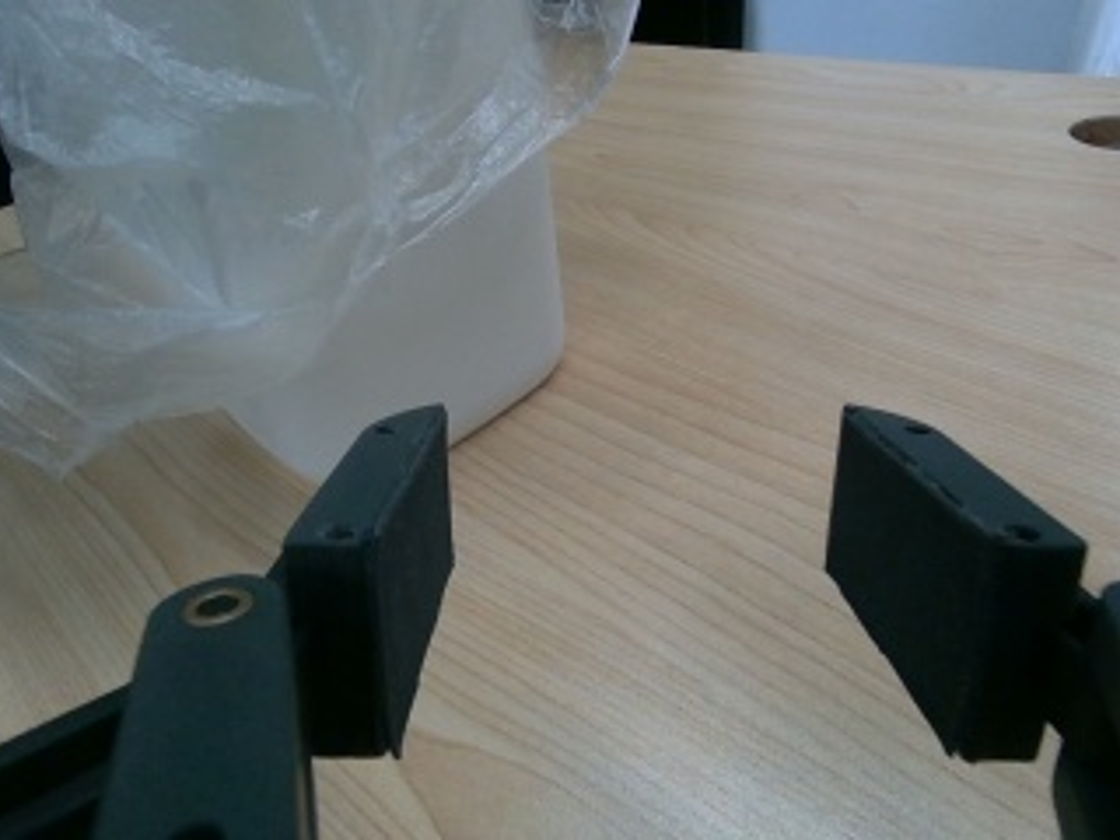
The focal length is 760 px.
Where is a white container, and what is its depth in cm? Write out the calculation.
Pixel: (446, 337)
Edge pixels: (278, 454), (555, 258)
Apparent size = √((555 − 278)² + (454 − 258)²) = 339 px
Real size ≈ 10.1 cm
Distance from the camera = focal length × real size ÷ apparent size = 760 × 10.1 ÷ 339 = 22.6 cm
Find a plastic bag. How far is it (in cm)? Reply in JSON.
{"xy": [229, 218], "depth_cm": 16.3}
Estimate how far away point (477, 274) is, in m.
0.213
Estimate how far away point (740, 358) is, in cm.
25.6
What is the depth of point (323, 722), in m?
0.072
